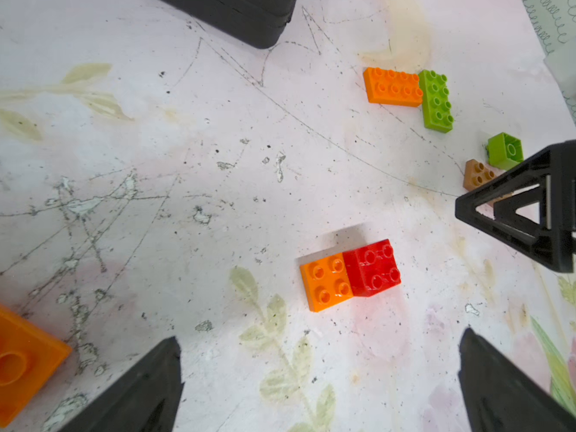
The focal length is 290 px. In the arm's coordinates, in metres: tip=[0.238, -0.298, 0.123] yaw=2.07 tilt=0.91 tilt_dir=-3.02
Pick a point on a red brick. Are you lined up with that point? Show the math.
Red brick: at (370, 267)
Going straight down, the gripper lands at: (250, 330)
Gap right in the image: about 0.076 m
Gap up in the image: about 0.037 m
Image right, in the arm's axes = (cos(yaw), sin(yaw)) = (cos(2.07), sin(2.07)) = (-0.479, 0.878)
Image up, in the arm's axes = (-sin(yaw), cos(yaw)) = (-0.878, -0.479)
Move = gap right * image right + gap up * image up = 0.076 * (-0.479, 0.878) + 0.037 * (-0.878, -0.479) = (-0.069, 0.049) m
Target = tip + move = (0.238, -0.298) + (-0.069, 0.049) = (0.169, -0.249) m
Distance to move = sqrt((-0.069)^2 + 0.049^2) = 0.085 m
Lined up (within 0.02 m)? 0.085 >= 0.02, so no
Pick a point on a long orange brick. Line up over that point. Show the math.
Long orange brick: at (392, 86)
Going straight down, the gripper lands at: (250, 330)
Gap right in the image: about 0.119 m
Gap up in the image: about 0.204 m
Image right, in the arm's axes = (cos(yaw), sin(yaw)) = (cos(2.07), sin(2.07)) = (-0.479, 0.878)
Image up, in the arm's axes = (-sin(yaw), cos(yaw)) = (-0.878, -0.479)
Move = gap right * image right + gap up * image up = 0.119 * (-0.479, 0.878) + 0.204 * (-0.878, -0.479) = (-0.236, 0.007) m
Target = tip + move = (0.238, -0.298) + (-0.236, 0.007) = (0.002, -0.291) m
Distance to move = sqrt((-0.236)^2 + 0.007^2) = 0.236 m
Lined up before the move (within 0.02 m)? 0.236 >= 0.02, so no
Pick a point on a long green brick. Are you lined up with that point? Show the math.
Long green brick: at (436, 101)
Going straight down, the gripper lands at: (250, 330)
Gap right in the image: about 0.180 m
Gap up in the image: about 0.206 m
Image right, in the arm's axes = (cos(yaw), sin(yaw)) = (cos(2.07), sin(2.07)) = (-0.479, 0.878)
Image up, in the arm's axes = (-sin(yaw), cos(yaw)) = (-0.878, -0.479)
Move = gap right * image right + gap up * image up = 0.180 * (-0.479, 0.878) + 0.206 * (-0.878, -0.479) = (-0.267, 0.059) m
Target = tip + move = (0.238, -0.298) + (-0.267, 0.059) = (-0.029, -0.239) m
Distance to move = sqrt((-0.267)^2 + 0.059^2) = 0.273 m
Lined up (within 0.02 m)? 0.273 >= 0.02, so no
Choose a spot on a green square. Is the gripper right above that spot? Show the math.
Green square: at (505, 150)
Going straight down, the gripper lands at: (250, 330)
Gap right in the image: about 0.264 m
Gap up in the image: about 0.164 m
Image right, in the arm's axes = (cos(yaw), sin(yaw)) = (cos(2.07), sin(2.07)) = (-0.479, 0.878)
Image up, in the arm's axes = (-sin(yaw), cos(yaw)) = (-0.878, -0.479)
Move = gap right * image right + gap up * image up = 0.264 * (-0.479, 0.878) + 0.164 * (-0.878, -0.479) = (-0.270, 0.153) m
Target = tip + move = (0.238, -0.298) + (-0.270, 0.153) = (-0.032, -0.145) m
Distance to move = sqrt((-0.270)^2 + 0.153^2) = 0.310 m
Lined up (within 0.02 m)? 0.310 >= 0.02, so no
